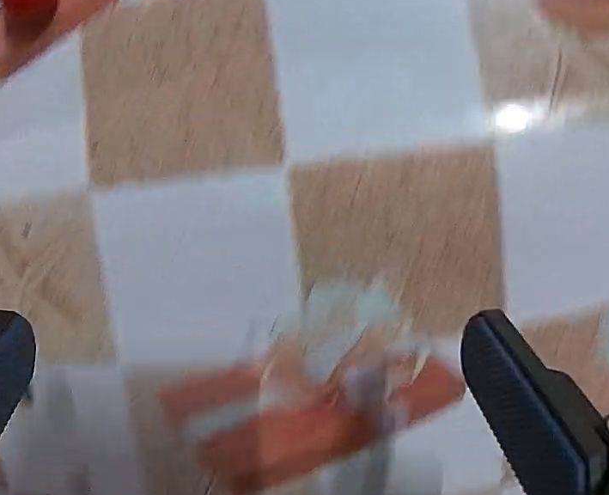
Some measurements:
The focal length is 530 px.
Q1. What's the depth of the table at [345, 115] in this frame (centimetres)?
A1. Approx. 16.1cm.

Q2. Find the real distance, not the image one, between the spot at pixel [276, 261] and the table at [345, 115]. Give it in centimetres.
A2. Approx. 5.1cm.

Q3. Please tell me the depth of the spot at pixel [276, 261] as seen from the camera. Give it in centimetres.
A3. Approx. 16.8cm.

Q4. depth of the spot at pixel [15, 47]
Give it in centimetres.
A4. Approx. 16.3cm.

